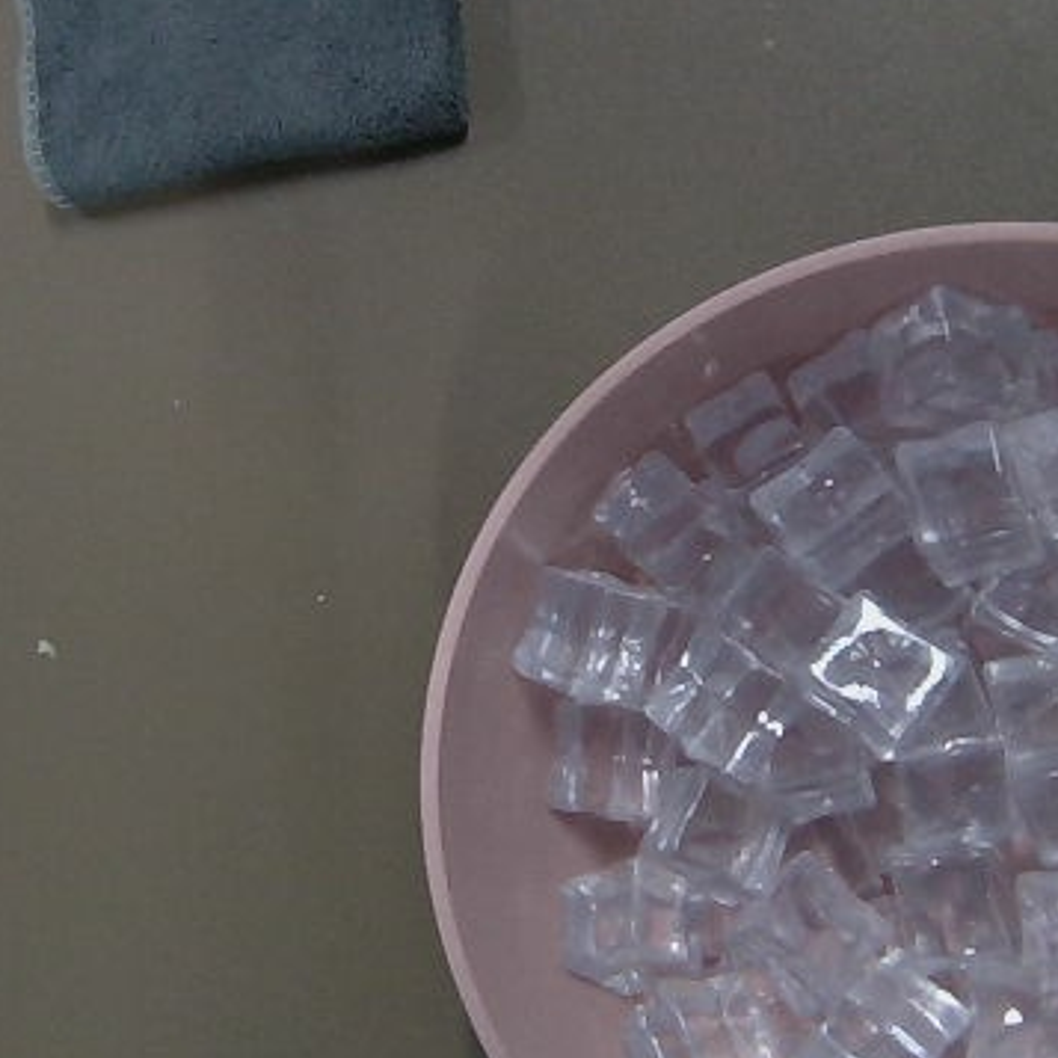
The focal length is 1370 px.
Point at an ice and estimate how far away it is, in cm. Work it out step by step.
Location: (976, 531)
Opposite edges: (948, 434), (990, 577)
Size in the image = √((990 − 948)² + (577 − 434)²) = 149 px
Physical size ≈ 2.9 cm
Distance from the camera = focal length × physical size / size in the image = 1370 × 2.9 / 149 = 26.7 cm
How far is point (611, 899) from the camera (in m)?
0.286
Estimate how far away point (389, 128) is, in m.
0.355
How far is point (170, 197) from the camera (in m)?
0.382
